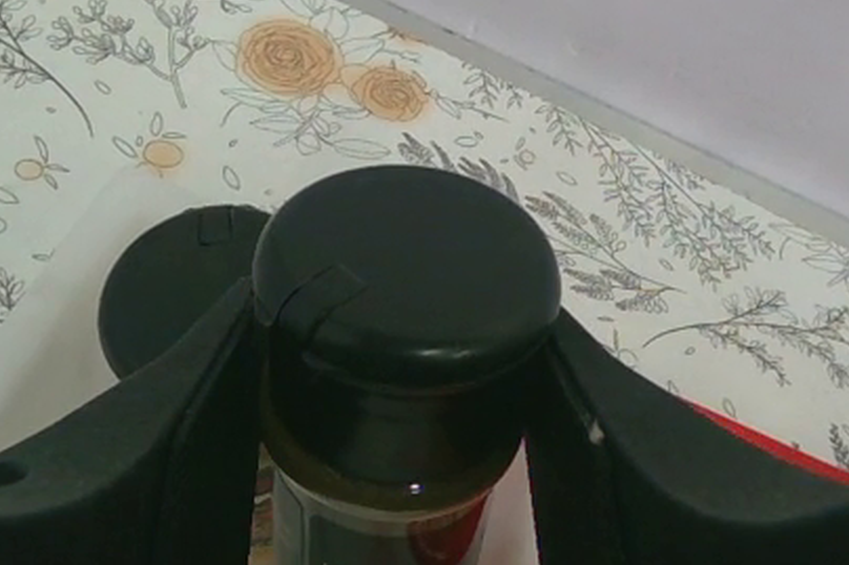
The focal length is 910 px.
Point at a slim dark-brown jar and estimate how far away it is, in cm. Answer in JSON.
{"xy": [406, 498], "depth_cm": 11.9}
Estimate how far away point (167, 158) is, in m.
0.303
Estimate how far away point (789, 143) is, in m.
0.358
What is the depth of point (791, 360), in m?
0.310
